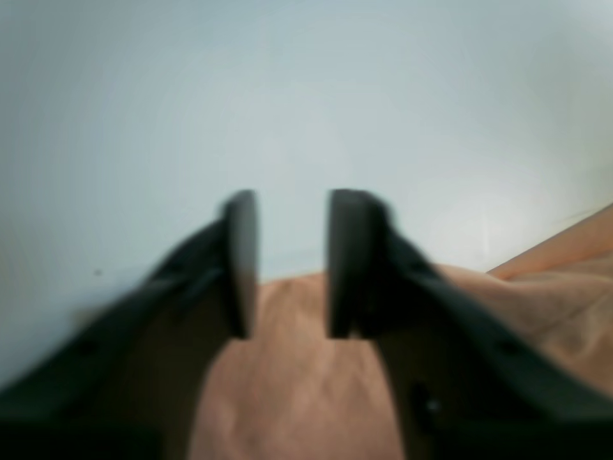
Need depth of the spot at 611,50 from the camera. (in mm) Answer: 222 millimeters
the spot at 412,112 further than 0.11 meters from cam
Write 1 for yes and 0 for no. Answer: 1
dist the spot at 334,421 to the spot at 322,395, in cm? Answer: 1.4 centimeters
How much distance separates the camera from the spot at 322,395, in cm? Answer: 17.2 centimeters
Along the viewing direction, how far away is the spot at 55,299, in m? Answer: 0.186 meters
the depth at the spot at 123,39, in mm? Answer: 215 millimeters
